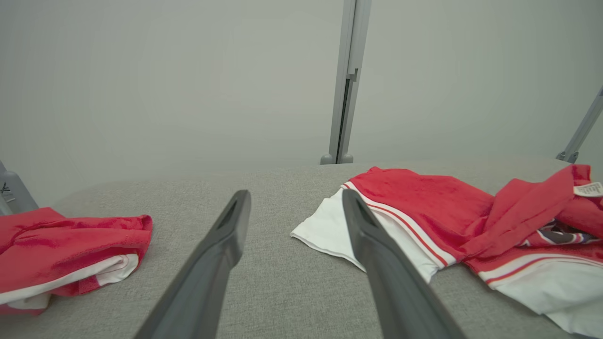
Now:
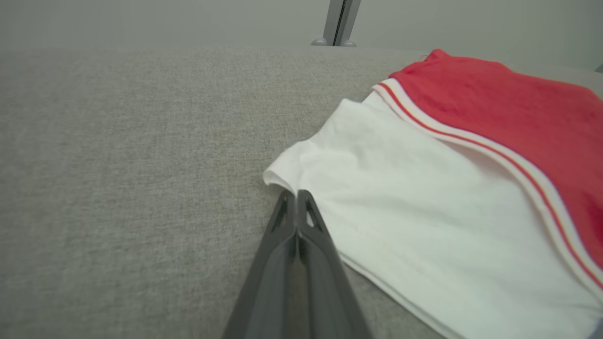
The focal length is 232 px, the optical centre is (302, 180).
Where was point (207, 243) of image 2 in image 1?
[271, 243]
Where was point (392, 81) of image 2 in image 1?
[349, 182]
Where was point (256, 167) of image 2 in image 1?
[288, 220]
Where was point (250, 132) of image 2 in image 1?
[285, 207]
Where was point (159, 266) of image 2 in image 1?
[256, 249]
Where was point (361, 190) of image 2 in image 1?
[330, 226]
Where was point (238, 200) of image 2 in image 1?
[281, 231]
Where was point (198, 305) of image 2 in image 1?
[269, 259]
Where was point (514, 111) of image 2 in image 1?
[409, 191]
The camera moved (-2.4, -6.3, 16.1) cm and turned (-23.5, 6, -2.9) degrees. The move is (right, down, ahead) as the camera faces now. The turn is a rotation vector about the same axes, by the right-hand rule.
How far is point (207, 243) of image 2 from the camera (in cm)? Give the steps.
Same point in image 1: (271, 243)
Lens distortion: small
With the camera's turn undone = (271, 243) rotated by (23.5, -6, 2.9) degrees = (246, 144)
Parallax in y = 144 − 243 = -99 px
Pixels from centre = 144 − 180 = -36 px
Depth = (focal length × move down − pixels from centre × move ahead) / parallax = (232 × (-6.3) − (-36) × 16.1) / (-99) = (-1461.6 − (-579.6)) / (-99) = -882 / (-99) = 8.9 cm
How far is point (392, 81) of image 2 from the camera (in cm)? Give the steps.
Same point in image 1: (349, 182)
Lens distortion: small
With the camera's turn undone = (349, 182) rotated by (23.5, -6, 2.9) degrees = (329, 84)
Parallax in x = 329 − 392 = -63 px
Pixels from centre = 329 − 302 = 27 px
Depth = (focal length × move right − pixels from centre × move ahead) / parallax = (232 × (-2.4) − 27 × 16.1) / (-63) = (-556.8 − 434.7) / (-63) = -991.5 / (-63) = 15.7 cm
